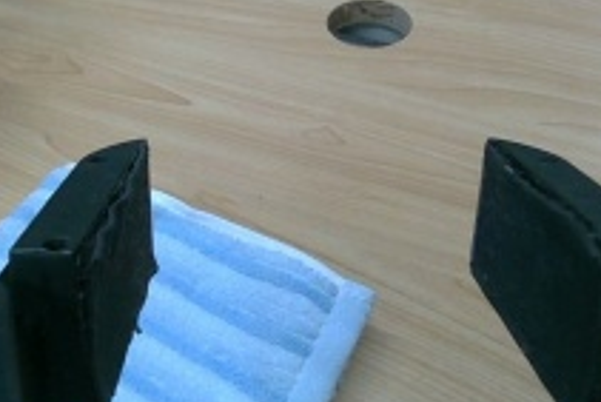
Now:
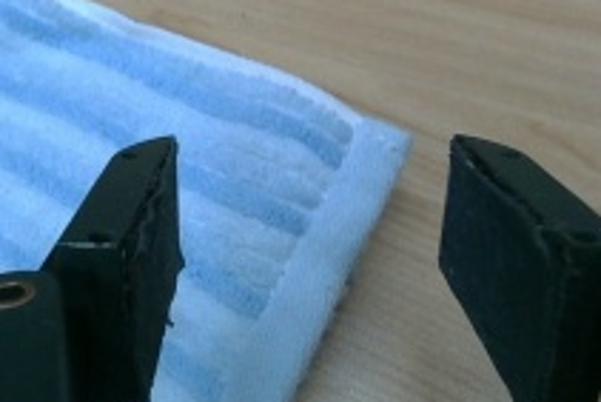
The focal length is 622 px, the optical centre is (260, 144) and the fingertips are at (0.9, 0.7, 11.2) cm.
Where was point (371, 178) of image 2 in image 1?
[350, 319]
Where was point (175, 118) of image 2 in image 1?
[221, 276]
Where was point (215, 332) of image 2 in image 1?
out of view
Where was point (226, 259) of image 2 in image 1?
[259, 372]
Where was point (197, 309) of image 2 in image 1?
out of view
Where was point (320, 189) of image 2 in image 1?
[318, 327]
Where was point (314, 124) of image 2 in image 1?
[314, 284]
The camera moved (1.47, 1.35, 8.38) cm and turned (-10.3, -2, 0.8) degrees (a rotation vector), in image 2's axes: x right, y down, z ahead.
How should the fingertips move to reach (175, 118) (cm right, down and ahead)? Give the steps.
Match in image 1: (221, 276)
Lens distortion: small
Without the rotation = (221, 276) rotated by (10.3, 2, -0.8) degrees = (244, 163)
Parallax in x = 244 - 175 = 69 px
Pixels from centre = 244 - 260 = -16 px
Depth = (focal length * move right - pixels from centre * move ahead) / parallax = (622 * 1.47 - (-16) * 8.38) / 69 = (914.34 - (-134.08)) / 69 = 1048.42 / 69 = 15.2 cm
Right of the camera = (x - centre x) * depth / focal length = (175 - 260) * 15.2 / 622 = -2.1 cm
Down from the camera = (y - centre y) * depth / focal length = (118 - 144) * 15.2 / 622 = -0.6 cm
Offset = (right, down, depth) - fingertips = (-2.1, -0.6, 15.2) - (0.9, 0.7, 11.2) = (-3.0, -1.3, 4.0) cm
Between the fingers? no
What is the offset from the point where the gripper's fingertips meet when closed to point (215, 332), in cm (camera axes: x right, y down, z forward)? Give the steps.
Match in image 1: out of view, so can't triangulate
Depth: about 12.3 cm
Right of the camera = (x - centre x) * depth / focal length = (215 - 260) * 12.3 / 622 = -0.9 cm
Down from the camera = (y - centre y) * depth / focal length = (332 - 144) * 12.3 / 622 = 3.7 cm
Offset = (right, down, depth) - fingertips = (-0.9, 3.7, 12.3) - (0.9, 0.7, 11.2) = (-1.8, 3.0, 1.1) cm
Between the fingers? no
